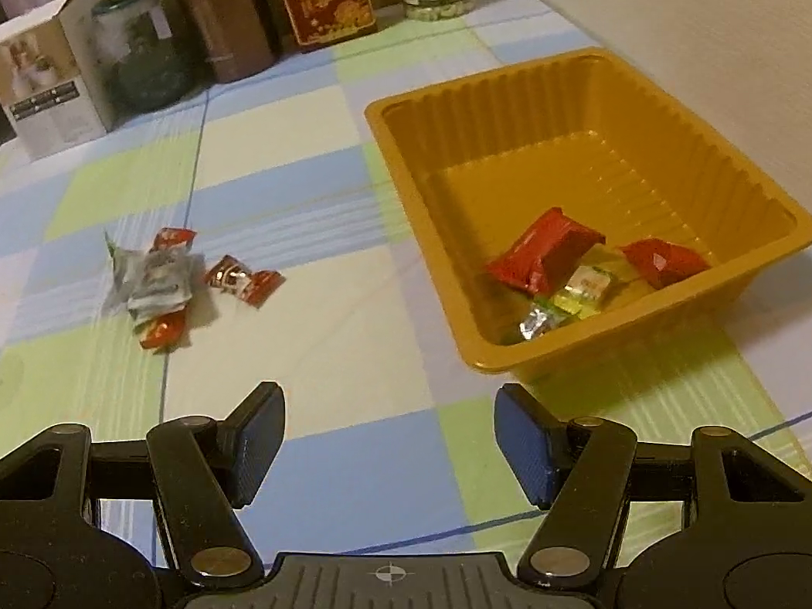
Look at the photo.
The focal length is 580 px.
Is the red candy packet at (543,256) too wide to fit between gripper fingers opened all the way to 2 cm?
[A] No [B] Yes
[B]
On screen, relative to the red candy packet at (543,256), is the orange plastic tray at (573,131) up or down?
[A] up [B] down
[A]
